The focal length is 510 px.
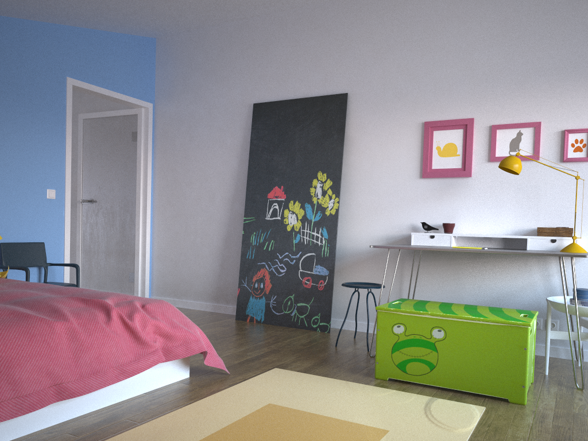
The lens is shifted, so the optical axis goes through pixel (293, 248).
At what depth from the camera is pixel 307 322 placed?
14.1ft

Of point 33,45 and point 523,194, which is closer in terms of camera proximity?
point 523,194

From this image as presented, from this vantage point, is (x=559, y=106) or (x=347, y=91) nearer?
(x=559, y=106)

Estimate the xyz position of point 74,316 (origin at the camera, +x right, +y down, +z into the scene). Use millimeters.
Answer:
(-984, 306, 2284)

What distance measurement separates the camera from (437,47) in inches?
156

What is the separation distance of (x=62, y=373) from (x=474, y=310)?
2.11 m

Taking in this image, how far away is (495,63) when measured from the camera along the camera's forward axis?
3750 millimetres

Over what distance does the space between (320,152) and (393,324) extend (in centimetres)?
199

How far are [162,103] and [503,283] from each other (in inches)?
149

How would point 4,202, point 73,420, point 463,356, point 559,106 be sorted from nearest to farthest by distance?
point 73,420, point 463,356, point 559,106, point 4,202

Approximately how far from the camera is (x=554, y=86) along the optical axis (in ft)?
11.7

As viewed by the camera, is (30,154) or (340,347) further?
(30,154)

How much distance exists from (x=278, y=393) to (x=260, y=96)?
3.06 m

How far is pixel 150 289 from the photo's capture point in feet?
18.0

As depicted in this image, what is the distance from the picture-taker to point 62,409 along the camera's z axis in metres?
2.15

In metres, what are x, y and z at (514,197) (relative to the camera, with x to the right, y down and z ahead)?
(1.60, -0.37, 3.70)

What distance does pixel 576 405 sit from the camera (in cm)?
257

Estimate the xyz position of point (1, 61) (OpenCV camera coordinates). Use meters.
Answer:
(-2.29, -1.47, 3.98)

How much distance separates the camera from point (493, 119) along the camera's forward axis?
376cm

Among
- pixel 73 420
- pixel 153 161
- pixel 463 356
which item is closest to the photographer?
pixel 73 420

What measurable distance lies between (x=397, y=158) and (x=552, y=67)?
4.10ft

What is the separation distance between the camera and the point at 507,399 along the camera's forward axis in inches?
104

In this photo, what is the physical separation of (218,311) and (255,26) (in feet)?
9.01
